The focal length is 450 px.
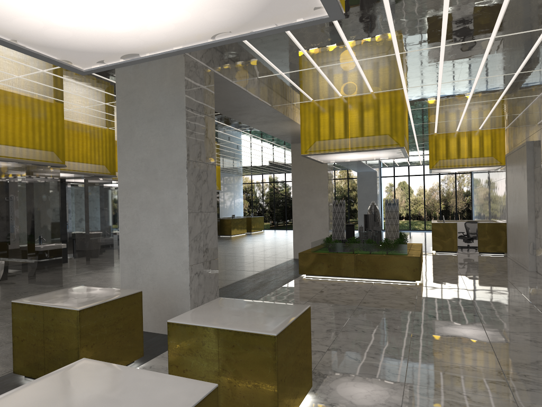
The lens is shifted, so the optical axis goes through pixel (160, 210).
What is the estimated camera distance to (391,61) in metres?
10.9

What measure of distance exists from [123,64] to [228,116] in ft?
31.6

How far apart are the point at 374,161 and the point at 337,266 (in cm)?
2500

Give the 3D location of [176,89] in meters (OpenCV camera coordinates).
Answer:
(0.30, -2.30, 8.62)

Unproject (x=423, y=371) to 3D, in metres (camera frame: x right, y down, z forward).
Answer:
(3.82, 2.35, 6.59)

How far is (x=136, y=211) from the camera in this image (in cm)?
913

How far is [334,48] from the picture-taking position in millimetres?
9942

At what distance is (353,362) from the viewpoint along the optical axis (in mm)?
7024

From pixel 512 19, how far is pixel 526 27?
0.72m

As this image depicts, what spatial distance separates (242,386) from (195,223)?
4316mm

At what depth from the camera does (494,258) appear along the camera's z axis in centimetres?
1959

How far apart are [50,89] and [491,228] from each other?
20885 millimetres

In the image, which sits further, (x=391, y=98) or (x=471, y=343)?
(x=391, y=98)

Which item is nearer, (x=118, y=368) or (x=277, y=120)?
(x=118, y=368)

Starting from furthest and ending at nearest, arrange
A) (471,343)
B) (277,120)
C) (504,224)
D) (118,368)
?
(504,224) → (277,120) → (471,343) → (118,368)

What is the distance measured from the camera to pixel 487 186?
28631 mm

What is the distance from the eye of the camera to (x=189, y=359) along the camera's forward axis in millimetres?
5092

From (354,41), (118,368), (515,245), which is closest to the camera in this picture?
(118,368)

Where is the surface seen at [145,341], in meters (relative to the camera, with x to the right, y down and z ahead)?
(-0.30, 2.43, 8.40)

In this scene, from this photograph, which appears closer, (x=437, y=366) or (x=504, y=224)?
(x=437, y=366)

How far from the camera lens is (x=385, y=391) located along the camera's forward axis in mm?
5924

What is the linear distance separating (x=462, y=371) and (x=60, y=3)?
23.5 feet

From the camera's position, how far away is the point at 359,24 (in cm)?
865
